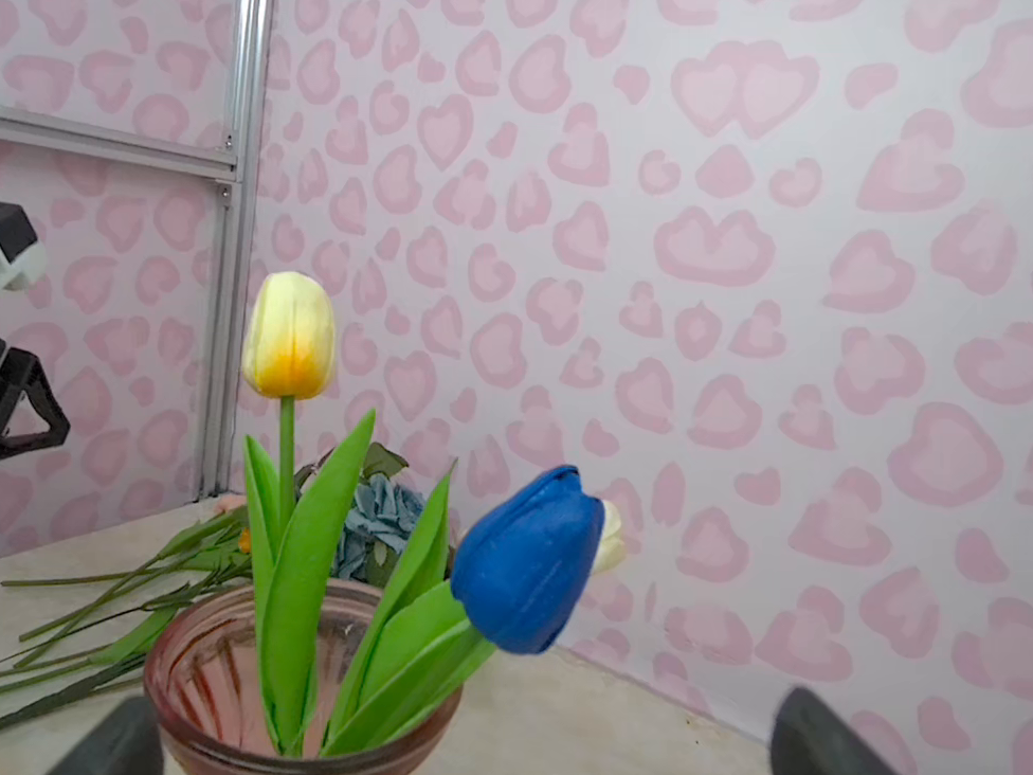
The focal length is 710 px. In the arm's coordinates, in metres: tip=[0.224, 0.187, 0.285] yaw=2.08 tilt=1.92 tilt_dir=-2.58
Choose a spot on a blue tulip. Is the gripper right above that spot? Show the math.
Blue tulip: at (528, 551)
Going straight down, the gripper lands: below the image
Gap right in the image ≈ 0.018 m
Gap up in the image ≈ 0.078 m
Image right, in the arm's axes = (cos(yaw), sin(yaw)) = (cos(2.08), sin(2.08)) = (-0.487, 0.873)
Image up, in the arm's axes = (-sin(yaw), cos(yaw)) = (-0.873, -0.487)
Move = gap right × image right + gap up × image up = 0.018 × (-0.487, 0.873) + 0.078 × (-0.873, -0.487) = (-0.077, -0.022) m
Goal = tip + move = (0.224, 0.187) + (-0.077, -0.022) = (0.147, 0.165) m
Distance to move = √((-0.077)² + (-0.022)²) = 0.080 m
Lined up (within 0.02 m)? 0.080 ≥ 0.02, so no
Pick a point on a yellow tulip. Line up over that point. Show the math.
Yellow tulip: at (289, 343)
Going straight down, the gripper lands: below the image
Gap right in the image ≈ -0.062 m
Gap up in the image ≈ 0.162 m
Image right, in the arm's axes = (cos(yaw), sin(yaw)) = (cos(2.08), sin(2.08)) = (-0.487, 0.873)
Image up, in the arm's axes = (-sin(yaw), cos(yaw)) = (-0.873, -0.487)
Move = gap right × image right + gap up × image up = -0.062 × (-0.487, 0.873) + 0.162 × (-0.873, -0.487) = (-0.111, -0.133) m
Goal = tip + move = (0.224, 0.187) + (-0.111, -0.133) = (0.113, 0.054) m
Distance to move = √((-0.111)² + (-0.133)²) = 0.173 m
Lined up to begin with (within 0.02 m)? 0.173 ≥ 0.02, so no
